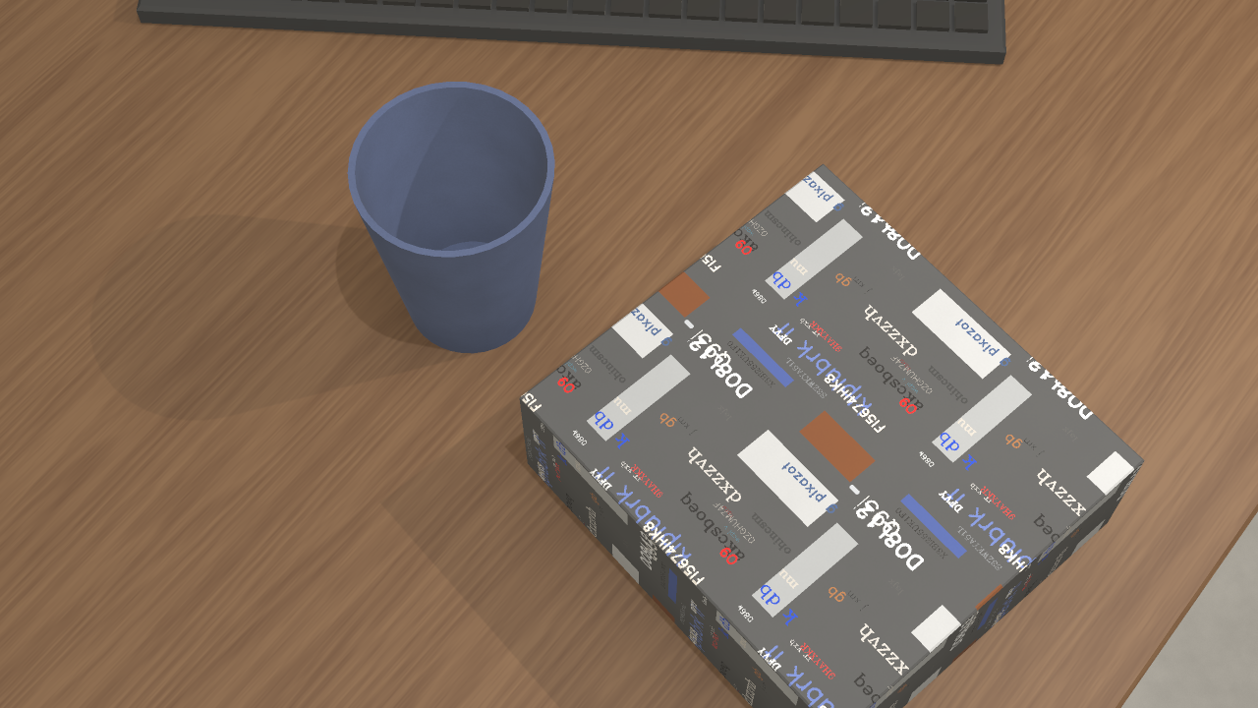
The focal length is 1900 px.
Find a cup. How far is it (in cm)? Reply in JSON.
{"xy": [455, 199], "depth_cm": 87.3}
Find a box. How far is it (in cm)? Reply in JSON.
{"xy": [824, 457], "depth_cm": 77.8}
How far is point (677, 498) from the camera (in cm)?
77.0
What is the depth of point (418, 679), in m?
0.808
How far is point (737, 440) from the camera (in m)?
0.781
